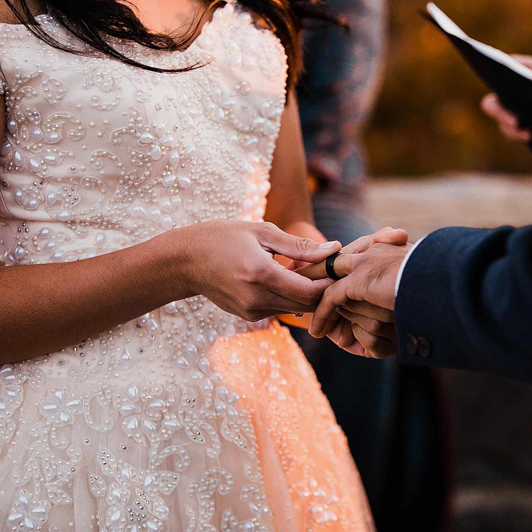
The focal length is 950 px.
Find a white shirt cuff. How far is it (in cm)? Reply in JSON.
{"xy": [404, 264], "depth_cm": 92.8}
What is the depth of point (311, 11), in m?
1.34
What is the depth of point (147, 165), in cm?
104.9
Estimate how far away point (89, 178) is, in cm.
103.3
